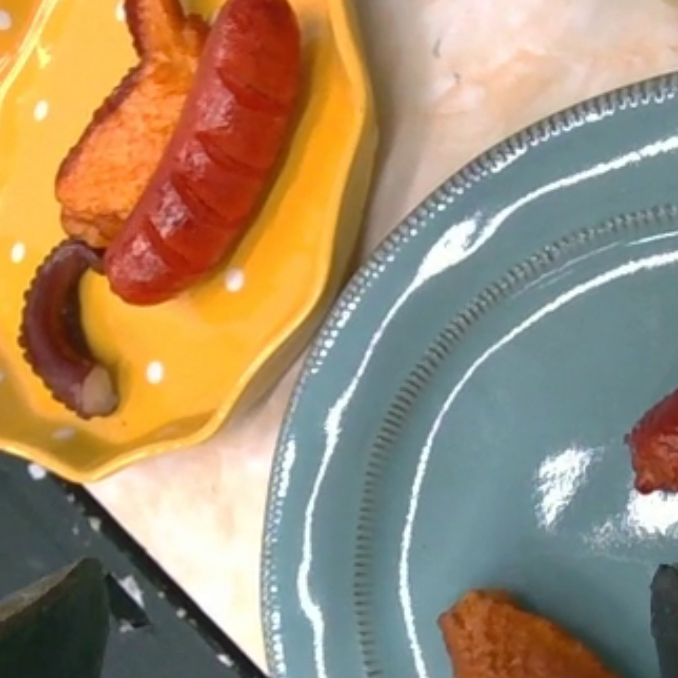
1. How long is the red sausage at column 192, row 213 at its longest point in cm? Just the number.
9.1
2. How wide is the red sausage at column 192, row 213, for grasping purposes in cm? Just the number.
2.9
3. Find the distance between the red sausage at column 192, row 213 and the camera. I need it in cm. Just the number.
25.2
